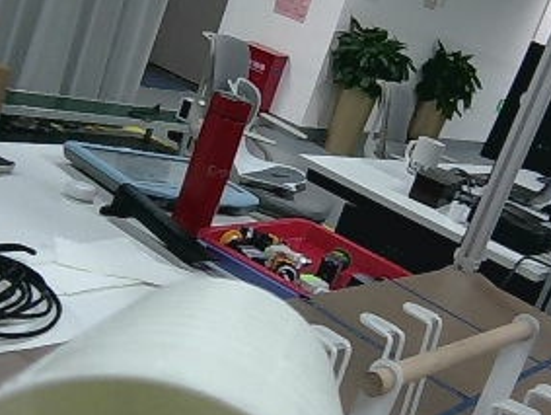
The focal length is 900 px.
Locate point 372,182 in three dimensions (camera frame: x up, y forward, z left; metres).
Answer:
(0.064, 2.297, -0.248)

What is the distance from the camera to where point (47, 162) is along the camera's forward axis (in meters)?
1.50

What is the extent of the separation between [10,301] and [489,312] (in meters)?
0.65

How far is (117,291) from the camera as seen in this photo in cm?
110.5

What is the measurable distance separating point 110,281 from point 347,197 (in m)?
1.20

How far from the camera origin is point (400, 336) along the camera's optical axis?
604 mm

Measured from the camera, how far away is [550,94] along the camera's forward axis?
1.34 meters

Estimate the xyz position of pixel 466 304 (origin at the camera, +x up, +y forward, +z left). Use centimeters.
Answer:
(-13.8, 126.6, -26.9)

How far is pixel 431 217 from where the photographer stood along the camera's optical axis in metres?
2.10

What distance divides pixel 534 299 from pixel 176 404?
1875 mm

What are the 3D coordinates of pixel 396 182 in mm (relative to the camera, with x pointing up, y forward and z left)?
(67, 2394, -321)

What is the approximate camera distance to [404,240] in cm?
217.3

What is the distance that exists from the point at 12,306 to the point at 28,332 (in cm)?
3.8

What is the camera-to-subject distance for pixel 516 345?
0.64 m

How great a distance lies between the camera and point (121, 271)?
3.837ft

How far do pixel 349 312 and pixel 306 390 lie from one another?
908 millimetres

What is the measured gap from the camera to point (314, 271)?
1392mm

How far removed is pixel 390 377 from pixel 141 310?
30.4 centimetres
